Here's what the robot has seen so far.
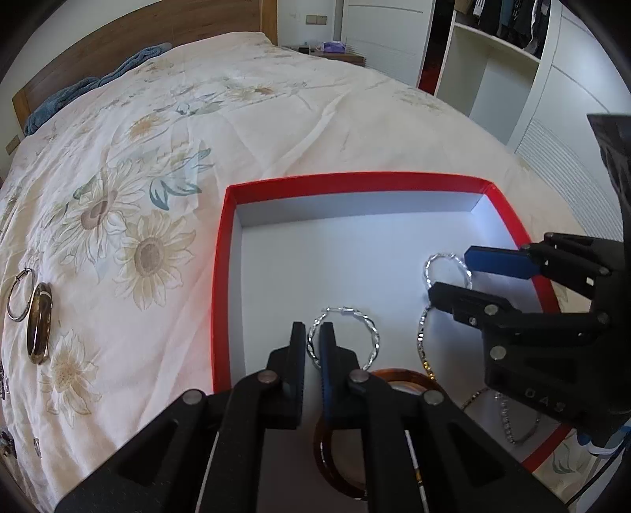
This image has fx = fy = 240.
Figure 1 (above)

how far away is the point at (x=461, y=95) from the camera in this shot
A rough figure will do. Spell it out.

one hundred one centimetres

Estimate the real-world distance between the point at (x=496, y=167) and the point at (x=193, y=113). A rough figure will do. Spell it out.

forty-one centimetres

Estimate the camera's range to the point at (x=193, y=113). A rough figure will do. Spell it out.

twenty-seven centimetres

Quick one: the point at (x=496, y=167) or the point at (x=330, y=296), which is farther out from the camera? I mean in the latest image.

the point at (x=496, y=167)

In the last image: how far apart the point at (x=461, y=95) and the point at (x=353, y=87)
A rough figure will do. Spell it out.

one hundred thirty-five centimetres

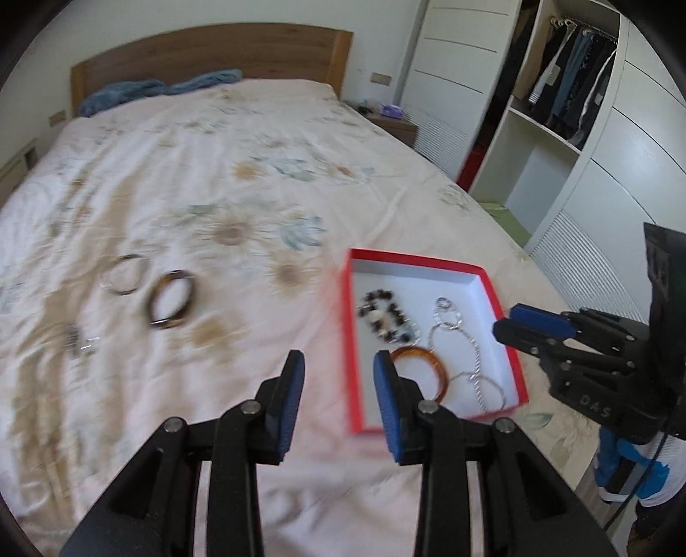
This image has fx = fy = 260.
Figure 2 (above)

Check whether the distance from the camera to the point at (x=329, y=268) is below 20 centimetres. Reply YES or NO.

NO

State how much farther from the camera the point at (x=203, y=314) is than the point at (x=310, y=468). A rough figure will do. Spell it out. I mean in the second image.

eight centimetres

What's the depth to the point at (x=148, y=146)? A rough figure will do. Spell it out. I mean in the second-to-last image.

twenty-two centimetres

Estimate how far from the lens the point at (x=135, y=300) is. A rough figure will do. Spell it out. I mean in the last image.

twenty-six centimetres

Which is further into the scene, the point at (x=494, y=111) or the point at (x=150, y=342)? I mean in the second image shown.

the point at (x=494, y=111)

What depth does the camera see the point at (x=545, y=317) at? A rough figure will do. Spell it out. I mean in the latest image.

fifteen centimetres

